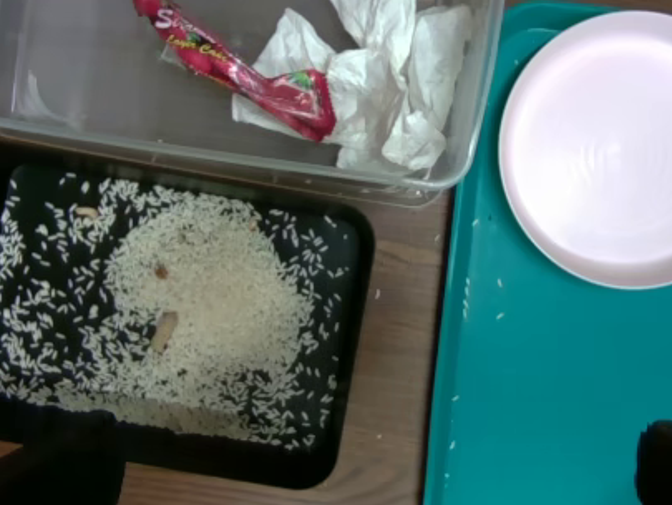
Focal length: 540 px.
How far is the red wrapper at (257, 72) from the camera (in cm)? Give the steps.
True size ~ 13.5 cm
Edges: (133, 1), (335, 118)
Apparent size = sqrt((335 - 133)**2 + (118 - 1)**2) = 233 px
Depth = focal length * true size / apparent size = 540 * 13.5 / 233 = 31.3 cm
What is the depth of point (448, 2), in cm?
34.0
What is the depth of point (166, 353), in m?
0.376
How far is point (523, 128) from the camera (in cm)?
37.7
